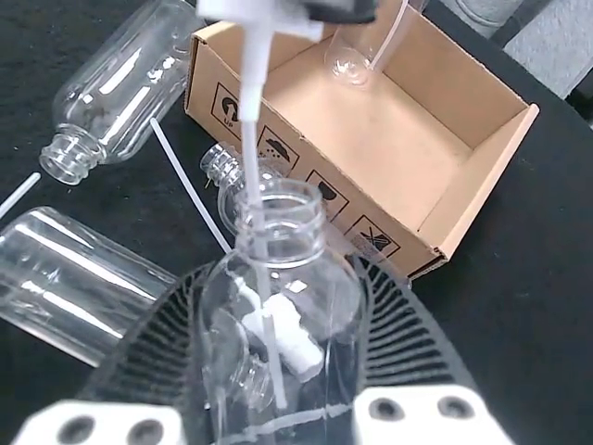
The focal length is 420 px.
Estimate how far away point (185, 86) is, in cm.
22.8
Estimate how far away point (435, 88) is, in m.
0.305
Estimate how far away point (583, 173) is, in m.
0.342
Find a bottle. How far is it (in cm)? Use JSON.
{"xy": [306, 287], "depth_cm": 11.4}
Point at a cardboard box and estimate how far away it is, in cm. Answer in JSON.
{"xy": [406, 157], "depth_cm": 28.1}
